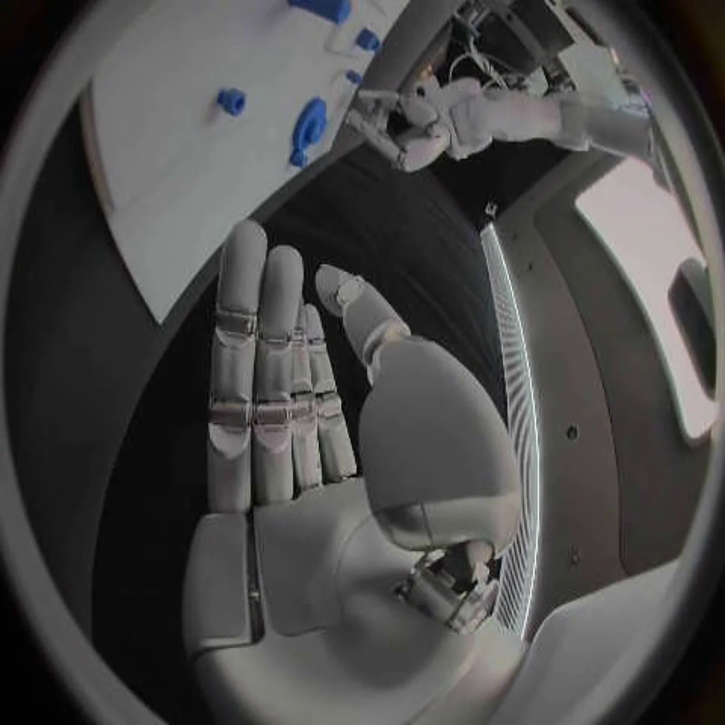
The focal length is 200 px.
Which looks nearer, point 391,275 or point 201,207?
point 201,207

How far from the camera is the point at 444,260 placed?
54.84 inches

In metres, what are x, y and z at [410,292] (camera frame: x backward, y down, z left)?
(-1.038, -0.295, -0.285)

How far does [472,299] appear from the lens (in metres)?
1.478

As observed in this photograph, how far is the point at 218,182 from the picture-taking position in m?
0.122

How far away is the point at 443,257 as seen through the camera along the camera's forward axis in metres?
1.392

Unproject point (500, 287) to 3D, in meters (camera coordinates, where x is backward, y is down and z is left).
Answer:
(-1.826, -0.639, -1.562)

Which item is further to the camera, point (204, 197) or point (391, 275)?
point (391, 275)

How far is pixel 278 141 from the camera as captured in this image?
16.5 centimetres

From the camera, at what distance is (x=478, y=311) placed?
1.485 metres

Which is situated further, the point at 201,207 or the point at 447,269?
the point at 447,269

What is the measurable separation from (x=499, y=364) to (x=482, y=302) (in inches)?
18.54

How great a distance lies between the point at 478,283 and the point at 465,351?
2.770 ft

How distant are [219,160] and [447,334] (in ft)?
3.985

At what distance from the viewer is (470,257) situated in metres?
1.773

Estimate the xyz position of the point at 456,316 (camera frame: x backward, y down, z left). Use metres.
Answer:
(-1.253, -0.241, -0.672)

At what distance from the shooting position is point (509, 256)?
1.828m

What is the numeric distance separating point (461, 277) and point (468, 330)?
16.42 inches

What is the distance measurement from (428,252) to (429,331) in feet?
1.760

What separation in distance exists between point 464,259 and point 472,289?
0.942 feet

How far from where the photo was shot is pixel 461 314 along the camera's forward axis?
1.299 meters

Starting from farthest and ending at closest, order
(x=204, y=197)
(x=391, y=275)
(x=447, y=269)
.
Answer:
(x=447, y=269)
(x=391, y=275)
(x=204, y=197)

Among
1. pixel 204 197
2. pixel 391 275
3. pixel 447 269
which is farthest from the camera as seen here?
pixel 447 269
